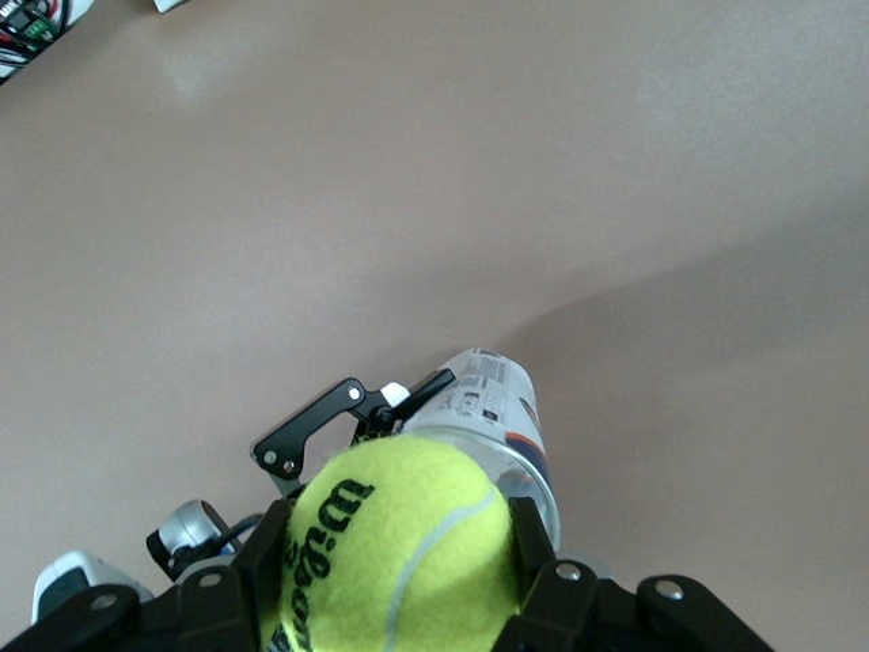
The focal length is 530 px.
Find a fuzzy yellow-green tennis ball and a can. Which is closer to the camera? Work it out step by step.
Fuzzy yellow-green tennis ball: at (399, 564), depth ≈ 11.5 cm
Can: at (484, 413), depth ≈ 22.9 cm
Depths: 11.5 < 22.9
Closer to the camera: fuzzy yellow-green tennis ball
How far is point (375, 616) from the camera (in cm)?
11.4
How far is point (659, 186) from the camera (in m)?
0.369
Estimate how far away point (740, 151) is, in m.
0.350
